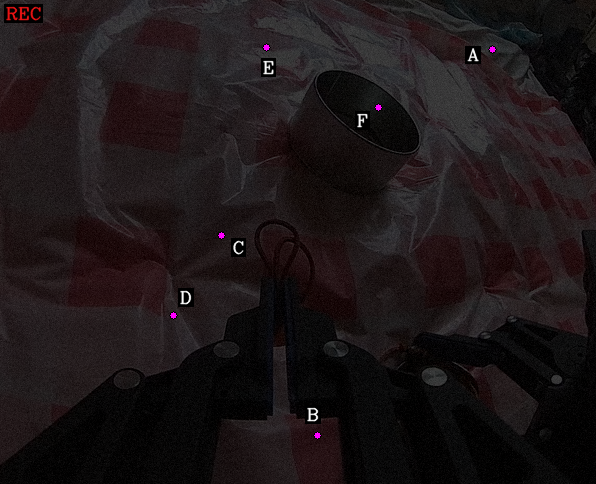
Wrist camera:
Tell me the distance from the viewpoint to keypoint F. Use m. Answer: 0.267 m.
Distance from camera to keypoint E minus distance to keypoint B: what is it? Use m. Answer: 0.145 m.
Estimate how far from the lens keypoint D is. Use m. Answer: 0.156 m.
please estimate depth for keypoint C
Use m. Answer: 0.183 m.
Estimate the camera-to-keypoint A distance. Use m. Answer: 0.661 m.
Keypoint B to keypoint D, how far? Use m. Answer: 0.097 m.
